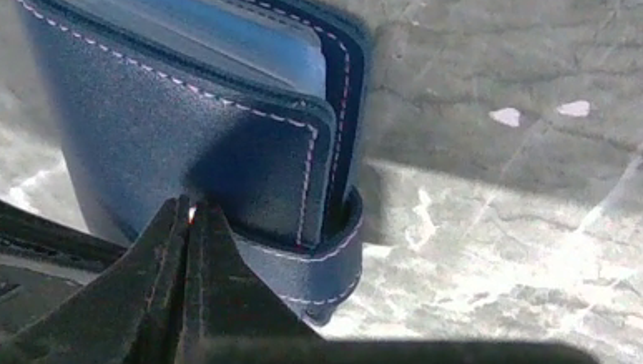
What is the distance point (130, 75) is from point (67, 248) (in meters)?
0.064

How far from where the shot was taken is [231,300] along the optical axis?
0.299 feet

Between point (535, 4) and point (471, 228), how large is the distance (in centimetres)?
5.4

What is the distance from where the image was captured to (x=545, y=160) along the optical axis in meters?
0.122

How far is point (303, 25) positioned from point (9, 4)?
0.299 feet

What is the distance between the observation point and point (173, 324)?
88 mm

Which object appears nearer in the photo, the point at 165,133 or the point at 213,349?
the point at 213,349

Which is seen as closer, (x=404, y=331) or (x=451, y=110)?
(x=451, y=110)

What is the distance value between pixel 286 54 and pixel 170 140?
0.103ft

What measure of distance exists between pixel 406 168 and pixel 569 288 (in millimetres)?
36

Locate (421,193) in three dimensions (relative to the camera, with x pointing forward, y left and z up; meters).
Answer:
(0.143, -0.019, -0.002)

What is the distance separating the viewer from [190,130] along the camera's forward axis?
5.24 inches

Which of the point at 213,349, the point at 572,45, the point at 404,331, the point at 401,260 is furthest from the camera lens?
the point at 404,331

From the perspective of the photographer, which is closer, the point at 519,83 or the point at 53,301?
the point at 519,83

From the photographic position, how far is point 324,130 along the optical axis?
12.4 cm

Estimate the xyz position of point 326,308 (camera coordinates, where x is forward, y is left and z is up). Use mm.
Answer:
(160, 0, -27)

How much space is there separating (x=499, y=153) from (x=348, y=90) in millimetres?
27

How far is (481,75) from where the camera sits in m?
0.115

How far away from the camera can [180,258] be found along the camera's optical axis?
10.8cm

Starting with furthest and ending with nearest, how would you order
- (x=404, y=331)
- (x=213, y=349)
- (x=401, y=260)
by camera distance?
(x=404, y=331) → (x=401, y=260) → (x=213, y=349)

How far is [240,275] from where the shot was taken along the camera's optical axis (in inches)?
3.94

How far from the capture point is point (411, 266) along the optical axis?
0.536 ft

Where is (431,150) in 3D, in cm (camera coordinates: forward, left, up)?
(13.3, -1.9, 0.6)
